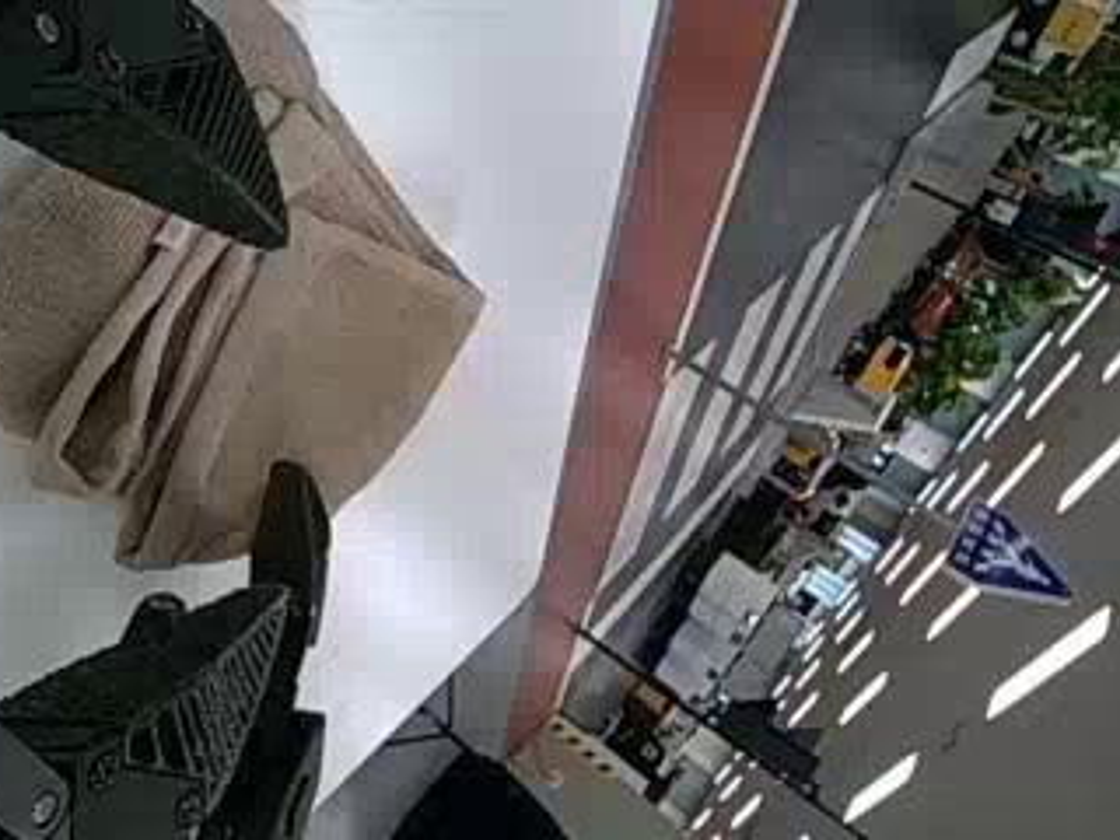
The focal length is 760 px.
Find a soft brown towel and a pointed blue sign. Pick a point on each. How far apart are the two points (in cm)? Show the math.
Soft brown towel: pixel (187, 358), depth ~ 32.3 cm
Pointed blue sign: pixel (995, 561), depth ~ 305.9 cm
Gap across the image ~ 196.2 cm
Depth gap = 305.9 - 32.3 = 273.6 cm
Total distance = sqrt(gap across the image**2 + depth gap**2) = sqrt(196.2**2 + 273.6**2) = 336.7 cm
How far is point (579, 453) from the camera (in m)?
3.537
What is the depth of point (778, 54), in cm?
288.5
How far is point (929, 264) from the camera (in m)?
10.409
